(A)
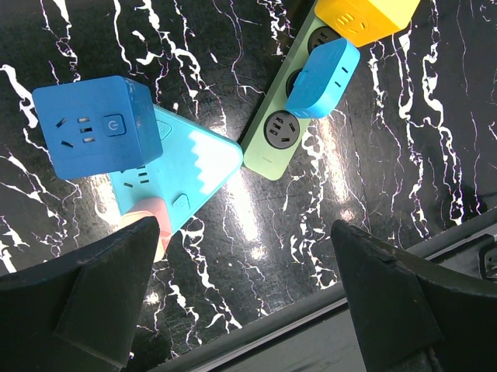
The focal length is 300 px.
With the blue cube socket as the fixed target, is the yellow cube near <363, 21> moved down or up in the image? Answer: down
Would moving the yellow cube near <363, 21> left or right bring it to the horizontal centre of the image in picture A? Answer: left
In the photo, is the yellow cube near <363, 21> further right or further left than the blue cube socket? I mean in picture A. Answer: right
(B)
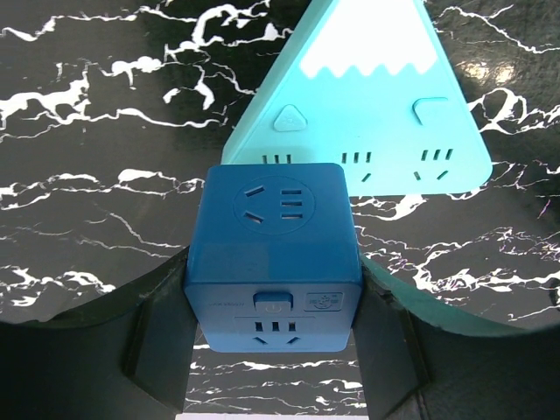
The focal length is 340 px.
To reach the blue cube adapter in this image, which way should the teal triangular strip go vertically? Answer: down
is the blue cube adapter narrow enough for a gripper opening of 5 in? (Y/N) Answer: Y
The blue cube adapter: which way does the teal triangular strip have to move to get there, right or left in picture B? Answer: left
